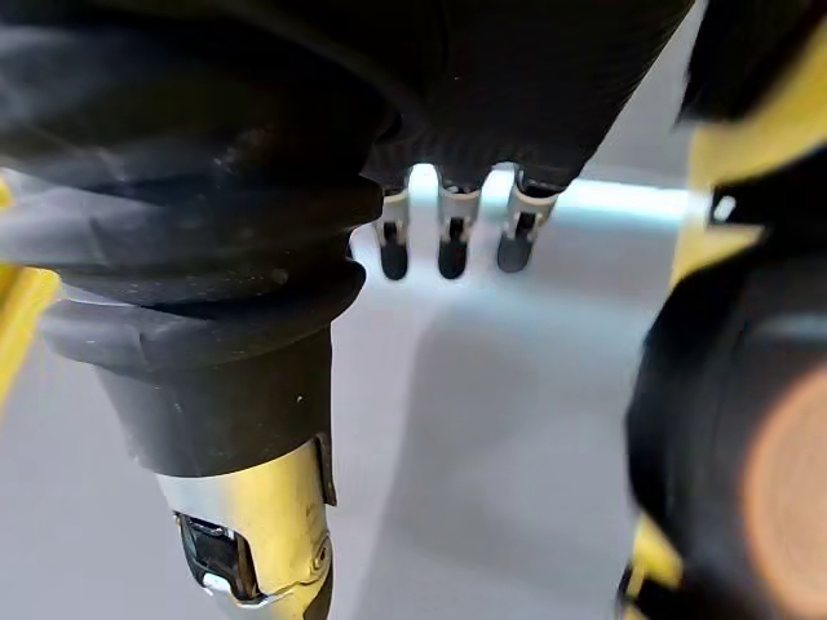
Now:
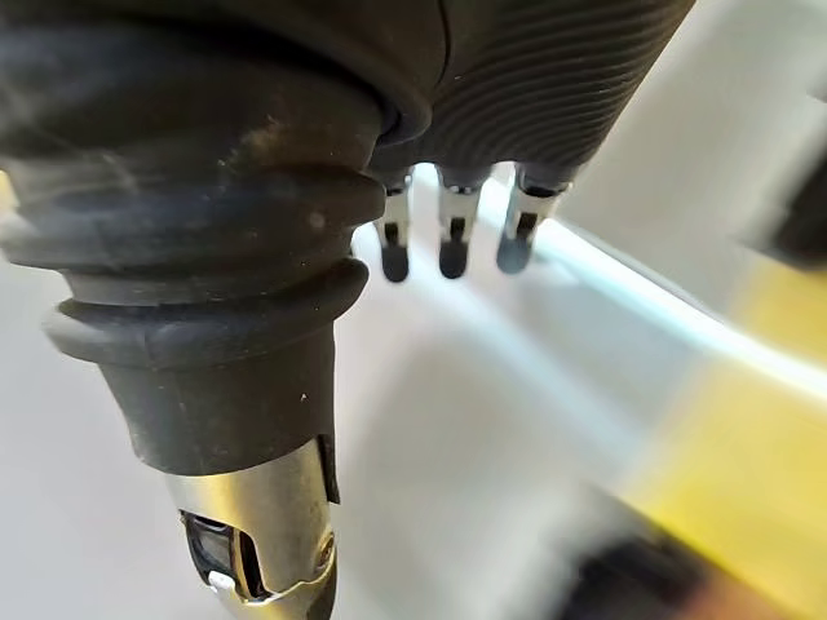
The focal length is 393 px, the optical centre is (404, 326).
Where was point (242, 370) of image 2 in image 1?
on the gripper
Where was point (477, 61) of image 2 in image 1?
on the gripper
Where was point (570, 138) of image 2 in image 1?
on the gripper
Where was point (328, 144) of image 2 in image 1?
on the gripper
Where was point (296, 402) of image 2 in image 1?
on the gripper
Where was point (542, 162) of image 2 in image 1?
on the gripper
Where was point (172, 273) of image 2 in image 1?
on the gripper
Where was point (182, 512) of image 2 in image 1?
on the gripper
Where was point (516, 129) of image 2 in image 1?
on the gripper
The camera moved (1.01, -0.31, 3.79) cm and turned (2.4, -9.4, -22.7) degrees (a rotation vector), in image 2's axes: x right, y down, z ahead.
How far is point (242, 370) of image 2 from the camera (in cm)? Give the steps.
Match in image 1: it moves with the camera, so can't triangulate
Depth ≈ 6.2 cm
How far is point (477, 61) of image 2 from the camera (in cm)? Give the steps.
Match in image 1: it moves with the camera, so can't triangulate
Depth ≈ 6.3 cm
